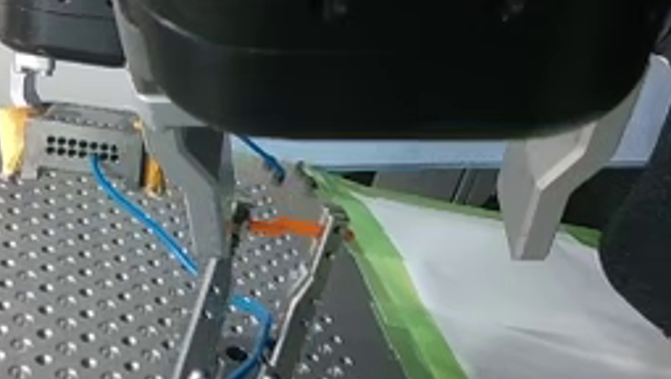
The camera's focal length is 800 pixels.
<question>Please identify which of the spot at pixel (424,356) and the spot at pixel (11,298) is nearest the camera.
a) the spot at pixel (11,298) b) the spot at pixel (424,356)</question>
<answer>a</answer>
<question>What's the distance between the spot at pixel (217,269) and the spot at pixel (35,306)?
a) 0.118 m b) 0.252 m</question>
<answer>b</answer>
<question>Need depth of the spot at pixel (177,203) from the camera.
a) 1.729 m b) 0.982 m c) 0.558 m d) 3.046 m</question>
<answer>c</answer>
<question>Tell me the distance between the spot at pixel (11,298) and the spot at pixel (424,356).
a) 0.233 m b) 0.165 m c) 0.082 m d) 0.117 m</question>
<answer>a</answer>
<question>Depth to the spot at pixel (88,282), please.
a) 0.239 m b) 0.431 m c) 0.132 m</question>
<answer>b</answer>
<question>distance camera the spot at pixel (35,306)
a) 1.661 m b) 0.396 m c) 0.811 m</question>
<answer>b</answer>
